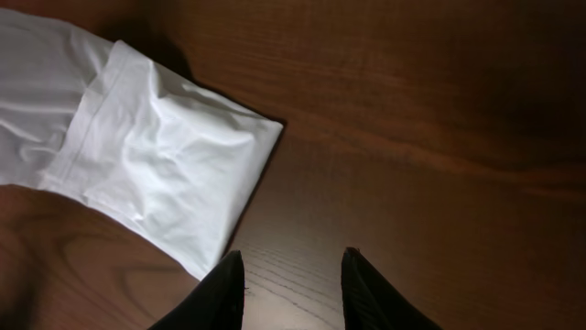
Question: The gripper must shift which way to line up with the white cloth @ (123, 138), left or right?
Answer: It's left for the white cloth @ (123, 138).

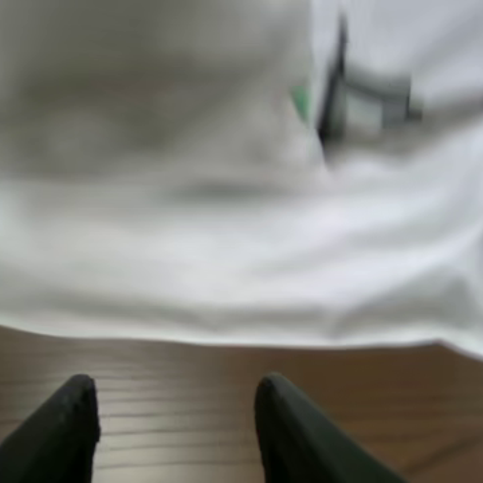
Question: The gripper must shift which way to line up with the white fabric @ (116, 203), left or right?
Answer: It's left for the white fabric @ (116, 203).

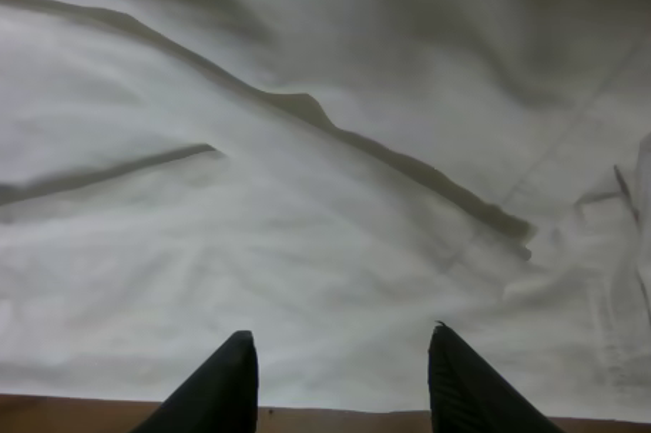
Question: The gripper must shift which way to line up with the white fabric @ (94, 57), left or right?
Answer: It's left for the white fabric @ (94, 57).

